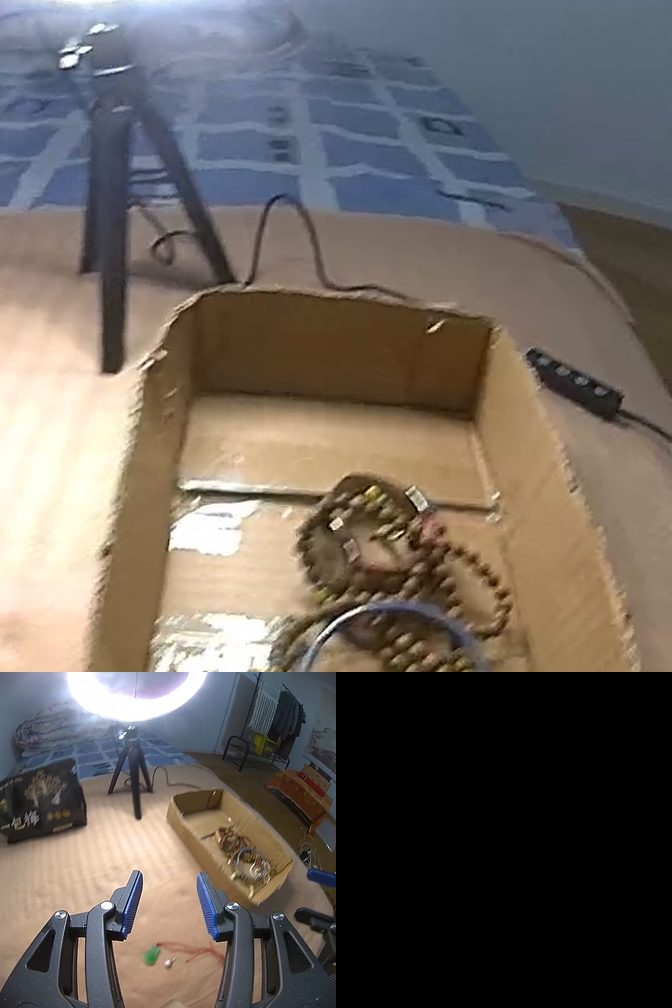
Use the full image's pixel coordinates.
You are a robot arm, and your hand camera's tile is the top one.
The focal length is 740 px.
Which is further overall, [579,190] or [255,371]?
[579,190]

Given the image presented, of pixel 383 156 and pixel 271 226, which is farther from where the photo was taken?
pixel 383 156

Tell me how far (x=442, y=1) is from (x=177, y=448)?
1475 millimetres

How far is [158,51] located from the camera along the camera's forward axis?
3.610 ft

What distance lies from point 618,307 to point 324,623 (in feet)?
1.436

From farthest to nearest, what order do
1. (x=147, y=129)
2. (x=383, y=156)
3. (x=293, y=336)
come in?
(x=383, y=156)
(x=147, y=129)
(x=293, y=336)

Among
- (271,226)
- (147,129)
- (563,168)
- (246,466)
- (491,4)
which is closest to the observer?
(246,466)

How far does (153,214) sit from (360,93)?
0.638 meters

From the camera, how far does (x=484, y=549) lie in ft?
1.059

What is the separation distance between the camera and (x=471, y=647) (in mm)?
251

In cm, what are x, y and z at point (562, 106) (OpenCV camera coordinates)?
(56.0, -56.2, 166.2)

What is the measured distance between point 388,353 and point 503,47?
142.8 cm

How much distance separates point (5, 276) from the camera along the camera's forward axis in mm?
501

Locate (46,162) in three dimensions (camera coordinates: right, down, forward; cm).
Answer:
(-30.2, -20.1, 75.0)

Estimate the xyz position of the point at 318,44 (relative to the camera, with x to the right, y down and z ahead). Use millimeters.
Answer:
(-2, -633, 1509)

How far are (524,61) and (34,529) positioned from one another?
1.613 metres

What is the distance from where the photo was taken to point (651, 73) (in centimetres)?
161.4

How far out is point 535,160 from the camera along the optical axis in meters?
1.730

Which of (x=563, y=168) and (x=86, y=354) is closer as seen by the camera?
(x=86, y=354)

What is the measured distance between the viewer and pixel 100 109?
39.9cm

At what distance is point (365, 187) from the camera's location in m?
0.749

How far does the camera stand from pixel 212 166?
0.766 metres

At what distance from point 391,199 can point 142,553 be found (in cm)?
53.2
